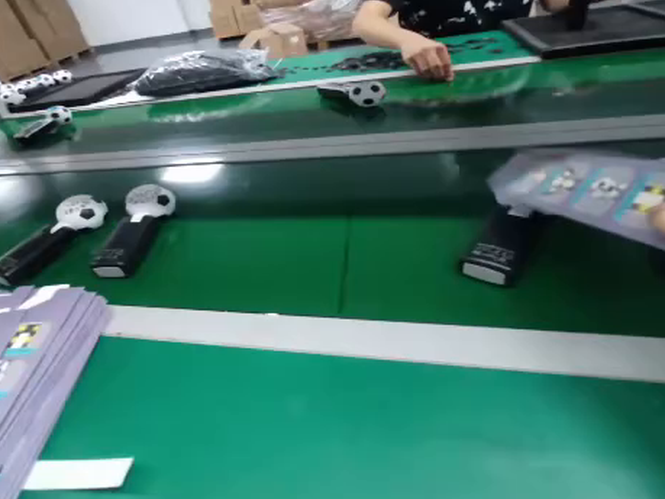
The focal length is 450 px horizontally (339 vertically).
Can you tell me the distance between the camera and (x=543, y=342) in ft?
1.190

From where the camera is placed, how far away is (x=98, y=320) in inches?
16.13

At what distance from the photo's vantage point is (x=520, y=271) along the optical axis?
17.78 inches

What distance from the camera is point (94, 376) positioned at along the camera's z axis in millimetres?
381

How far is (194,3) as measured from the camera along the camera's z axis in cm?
493.7

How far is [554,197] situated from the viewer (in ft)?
1.256

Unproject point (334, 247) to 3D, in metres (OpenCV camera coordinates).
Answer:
(0.000, -0.005, 0.494)

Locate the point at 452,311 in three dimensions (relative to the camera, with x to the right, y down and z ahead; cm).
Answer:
(9.6, 6.3, 43.2)

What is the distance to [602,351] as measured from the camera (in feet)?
1.177

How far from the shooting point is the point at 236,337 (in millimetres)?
390

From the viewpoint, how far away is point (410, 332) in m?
0.382

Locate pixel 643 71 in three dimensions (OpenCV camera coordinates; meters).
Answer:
(0.697, -0.539, 1.085)

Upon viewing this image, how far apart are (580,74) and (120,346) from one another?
1.334 metres
